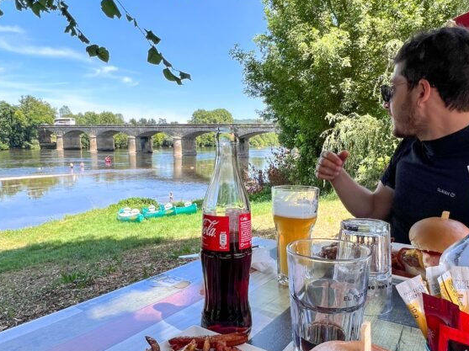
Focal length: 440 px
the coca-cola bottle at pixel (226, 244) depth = 0.430 m
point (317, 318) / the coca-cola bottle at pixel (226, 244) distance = 0.113 m
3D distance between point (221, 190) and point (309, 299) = 0.163 m
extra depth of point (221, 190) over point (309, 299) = 0.105 m
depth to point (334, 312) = 0.373 m
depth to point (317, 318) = 0.373 m
